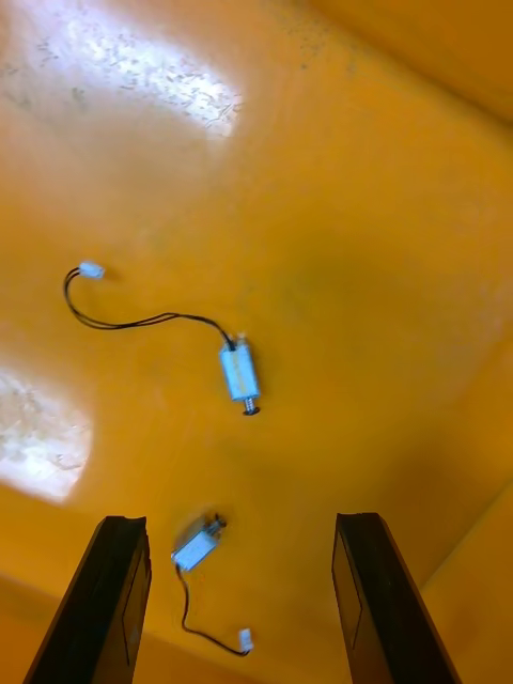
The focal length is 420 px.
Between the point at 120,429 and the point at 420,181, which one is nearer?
the point at 420,181

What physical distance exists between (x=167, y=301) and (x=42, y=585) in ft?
0.506

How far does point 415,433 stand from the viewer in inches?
6.75

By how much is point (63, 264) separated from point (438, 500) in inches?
7.16

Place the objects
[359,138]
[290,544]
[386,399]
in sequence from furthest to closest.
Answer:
[290,544] → [386,399] → [359,138]

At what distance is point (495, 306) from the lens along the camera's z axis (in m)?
0.157

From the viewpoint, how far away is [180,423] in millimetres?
173

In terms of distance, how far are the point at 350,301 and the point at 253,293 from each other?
0.036 m

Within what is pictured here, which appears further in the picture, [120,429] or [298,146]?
[120,429]

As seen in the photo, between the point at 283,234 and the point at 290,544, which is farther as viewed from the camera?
the point at 290,544

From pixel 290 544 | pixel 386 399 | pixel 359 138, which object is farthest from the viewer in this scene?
pixel 290 544

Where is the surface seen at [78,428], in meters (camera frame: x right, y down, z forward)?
(-0.070, 0.040, 0.175)

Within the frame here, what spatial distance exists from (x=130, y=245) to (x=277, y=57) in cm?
8.0

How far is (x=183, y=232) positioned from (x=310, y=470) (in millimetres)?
110

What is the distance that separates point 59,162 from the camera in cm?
14.6

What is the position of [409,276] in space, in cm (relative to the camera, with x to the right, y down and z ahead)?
(6.0, -2.0, 15.5)

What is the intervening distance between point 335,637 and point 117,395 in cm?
15.9

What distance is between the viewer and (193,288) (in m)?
0.158

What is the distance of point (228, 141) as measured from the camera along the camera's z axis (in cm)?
14.4

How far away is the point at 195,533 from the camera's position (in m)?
0.181

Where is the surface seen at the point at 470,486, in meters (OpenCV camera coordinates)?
(0.096, 0.066, 0.178)

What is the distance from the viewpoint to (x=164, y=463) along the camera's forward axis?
17.8cm

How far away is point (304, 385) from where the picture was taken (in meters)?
0.167
